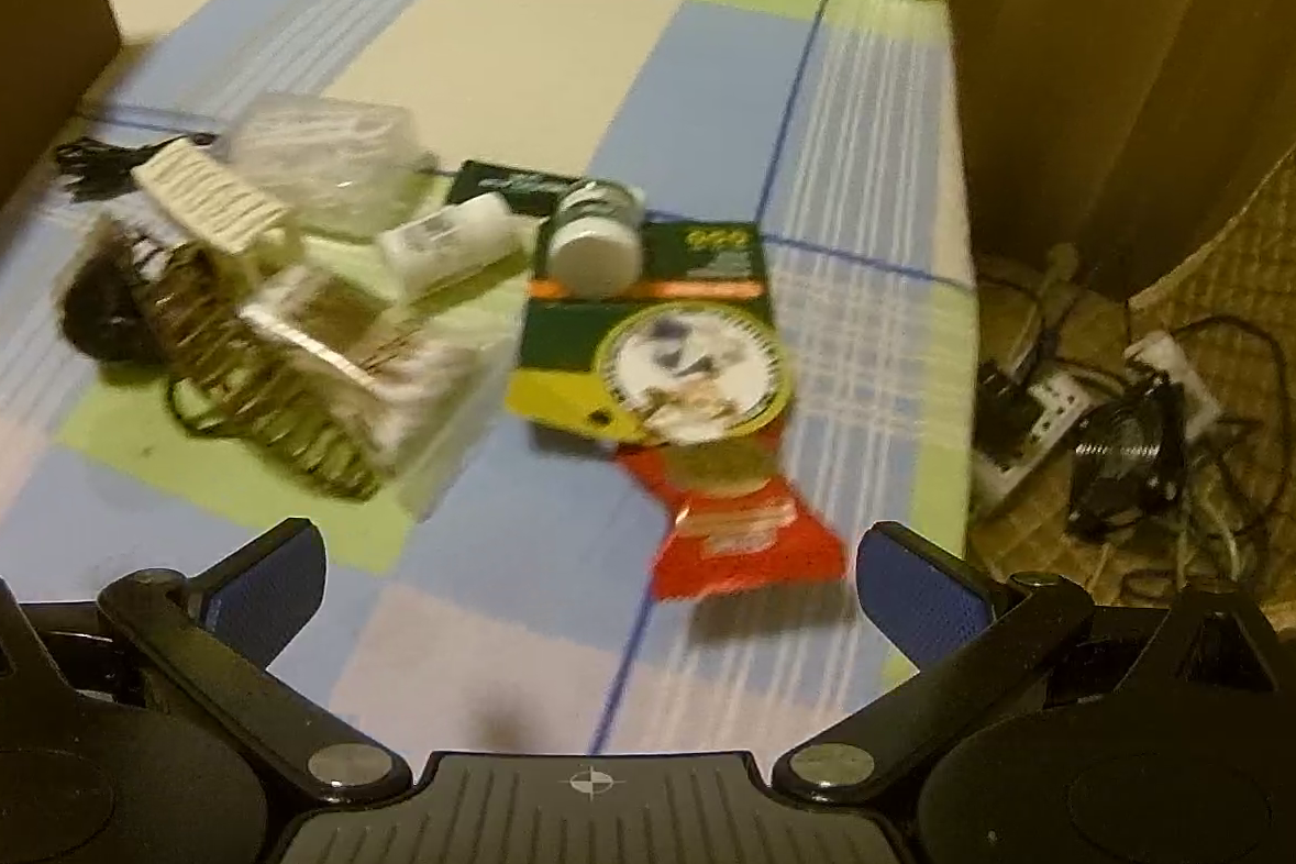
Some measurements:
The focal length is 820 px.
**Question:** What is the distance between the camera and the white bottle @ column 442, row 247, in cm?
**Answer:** Depth: 29 cm.

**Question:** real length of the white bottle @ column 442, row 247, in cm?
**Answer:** Roughly 5 cm.

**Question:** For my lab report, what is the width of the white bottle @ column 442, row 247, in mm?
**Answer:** Somewhere near 26 mm.

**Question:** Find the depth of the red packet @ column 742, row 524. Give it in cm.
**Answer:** It's roughly 21 cm from the lens.

